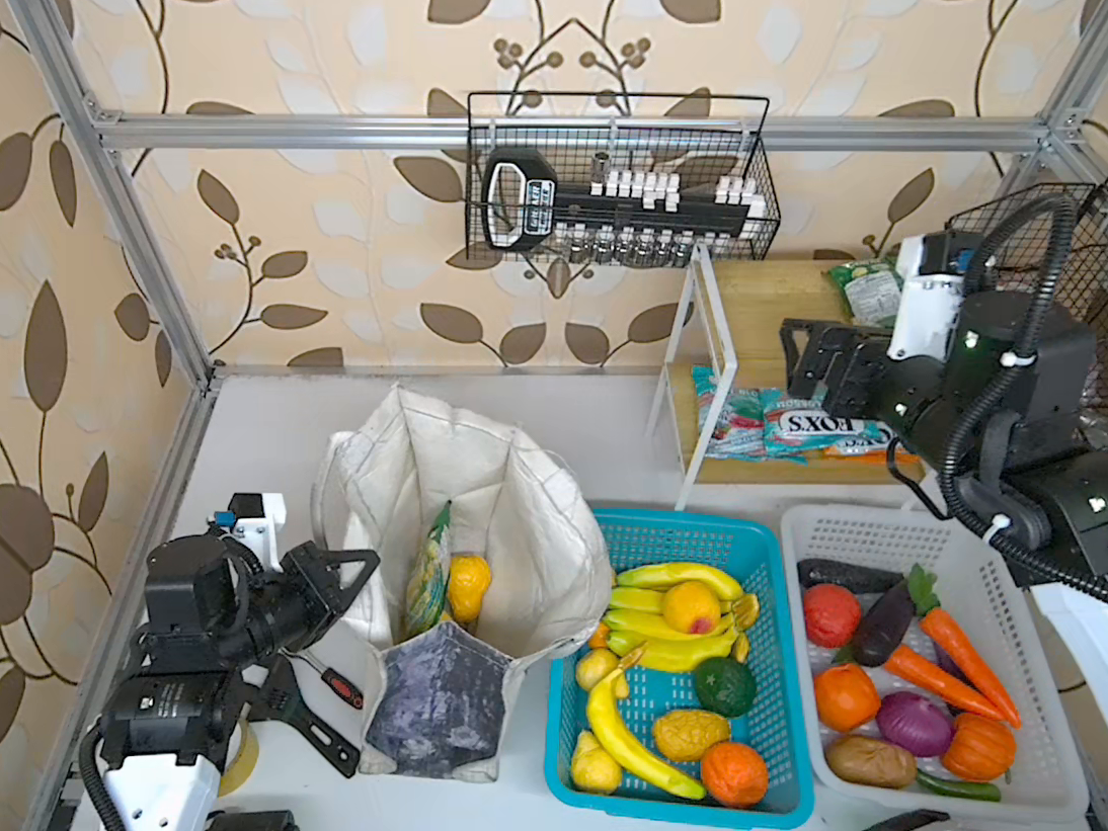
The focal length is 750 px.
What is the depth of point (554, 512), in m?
0.803
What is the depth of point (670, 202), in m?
0.833
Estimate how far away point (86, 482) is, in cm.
96.0
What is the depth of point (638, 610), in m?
0.904
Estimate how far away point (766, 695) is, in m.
0.834
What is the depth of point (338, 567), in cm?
71.4
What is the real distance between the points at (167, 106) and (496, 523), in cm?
67.2
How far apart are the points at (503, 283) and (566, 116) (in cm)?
27.5
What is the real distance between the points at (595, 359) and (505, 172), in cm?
48.3
